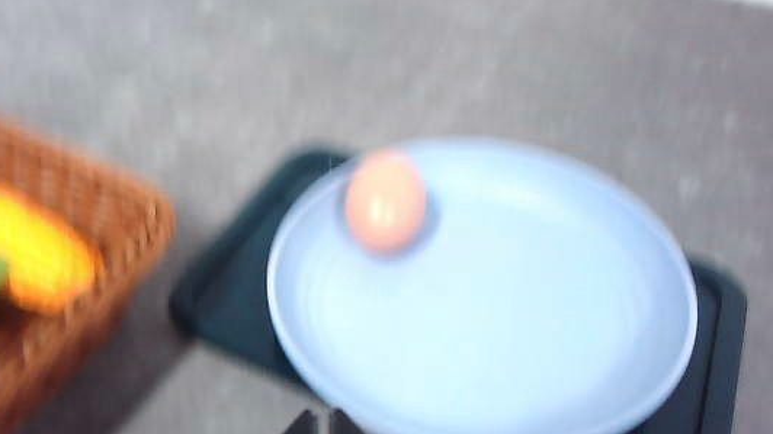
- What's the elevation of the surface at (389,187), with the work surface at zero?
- approx. 0.046 m
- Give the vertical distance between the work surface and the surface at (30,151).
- approx. 0.061 m
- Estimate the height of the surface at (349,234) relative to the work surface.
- approx. 0.018 m
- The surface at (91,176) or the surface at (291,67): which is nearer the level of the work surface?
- the surface at (291,67)
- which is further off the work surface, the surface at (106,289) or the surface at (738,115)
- the surface at (106,289)
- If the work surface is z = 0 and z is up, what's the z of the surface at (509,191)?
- approx. 0.019 m
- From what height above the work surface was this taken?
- approx. 0.270 m
